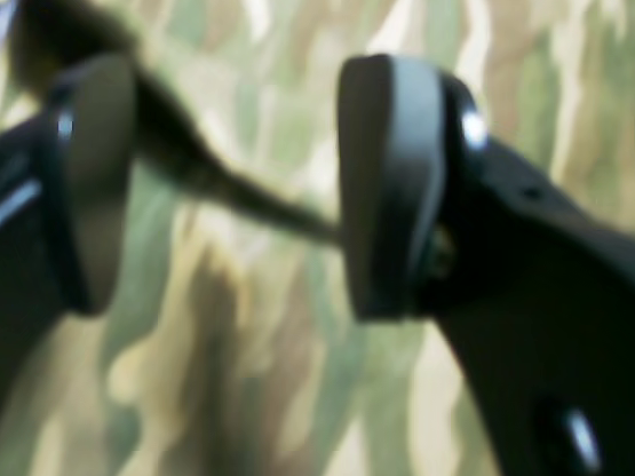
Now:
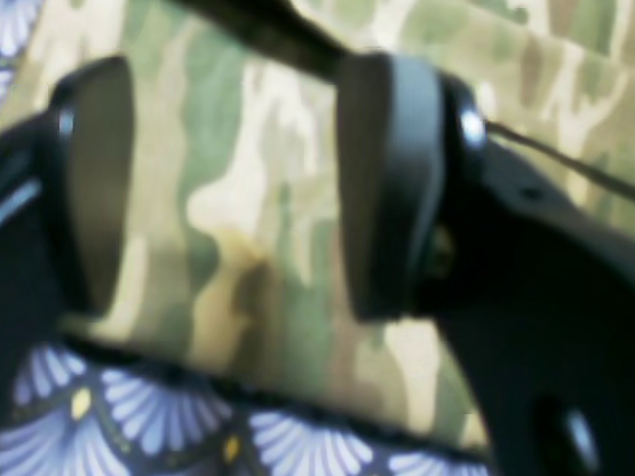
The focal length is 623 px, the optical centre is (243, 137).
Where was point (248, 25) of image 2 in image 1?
[182, 163]
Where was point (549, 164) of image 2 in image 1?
hidden
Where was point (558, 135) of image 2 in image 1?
hidden
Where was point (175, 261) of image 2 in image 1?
[91, 438]
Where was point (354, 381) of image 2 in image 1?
out of view
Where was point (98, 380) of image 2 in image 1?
out of view
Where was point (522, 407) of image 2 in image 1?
on the gripper
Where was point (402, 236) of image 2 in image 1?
on the gripper
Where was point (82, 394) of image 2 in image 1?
out of view
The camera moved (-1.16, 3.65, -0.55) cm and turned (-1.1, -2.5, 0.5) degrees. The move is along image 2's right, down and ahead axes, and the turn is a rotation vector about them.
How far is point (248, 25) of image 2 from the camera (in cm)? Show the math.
Match in image 1: (182, 163)
Lens distortion: small
Without the rotation = (182, 163) rotated by (1.1, 2.5, -0.5) degrees = (210, 151)
Disparity in y = 151 − 25 = 126 px
Pixels from centre = 151 − 137 = 14 px
Depth = (focal length × move down − pixels from centre × move ahead) ÷ disparity = (623 × 3.65 − 14 × (-0.55)) ÷ 126 = (2273.95 − (-7.7)) ÷ 126 = 2281.65 ÷ 126 = 18.1 cm
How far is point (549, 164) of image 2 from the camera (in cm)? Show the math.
Match in image 1: hidden, so can't triangulate
Estimated depth ≈ 18.1 cm
